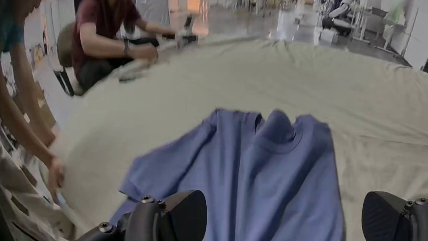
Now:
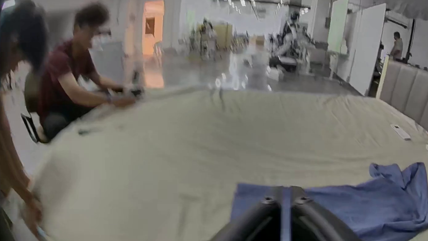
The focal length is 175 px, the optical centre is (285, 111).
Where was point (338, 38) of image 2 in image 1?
[396, 8]
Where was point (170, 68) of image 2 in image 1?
[216, 22]
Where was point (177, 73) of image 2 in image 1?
[224, 28]
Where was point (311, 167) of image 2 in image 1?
[398, 138]
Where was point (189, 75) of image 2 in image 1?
[237, 30]
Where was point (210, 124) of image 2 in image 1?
[280, 75]
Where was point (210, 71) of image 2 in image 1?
[258, 27]
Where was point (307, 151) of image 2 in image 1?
[390, 120]
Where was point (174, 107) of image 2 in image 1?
[233, 54]
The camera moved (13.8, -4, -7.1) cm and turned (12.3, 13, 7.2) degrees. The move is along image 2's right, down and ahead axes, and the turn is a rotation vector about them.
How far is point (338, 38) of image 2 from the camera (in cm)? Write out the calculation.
In image 1: (396, 8)
Lens distortion: too large to triangulate
Depth: about 392.4 cm
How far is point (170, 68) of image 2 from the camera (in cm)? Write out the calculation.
In image 1: (216, 22)
Lens distortion: too large to triangulate
Depth: about 368.1 cm
